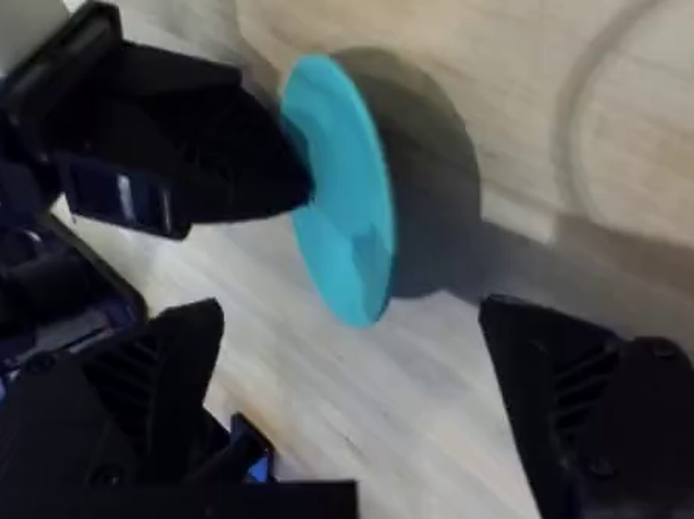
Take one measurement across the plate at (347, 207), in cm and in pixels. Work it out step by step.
Real size ≈ 11.1 cm
Edge pixels: (326, 55), (355, 324)
Apparent size = √((355 - 326)² + (324 - 55)²) = 271 px
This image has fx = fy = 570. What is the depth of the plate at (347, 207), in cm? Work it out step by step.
Depth = focal length · real size / apparent size = 570 · 11.1 / 271 = 23.3 cm
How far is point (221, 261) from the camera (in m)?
0.380
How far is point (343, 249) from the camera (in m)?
0.256
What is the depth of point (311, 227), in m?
0.283
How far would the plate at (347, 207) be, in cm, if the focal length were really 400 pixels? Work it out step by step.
Depth = focal length · real size / apparent size = 400 · 11.1 / 271 = 16.4 cm
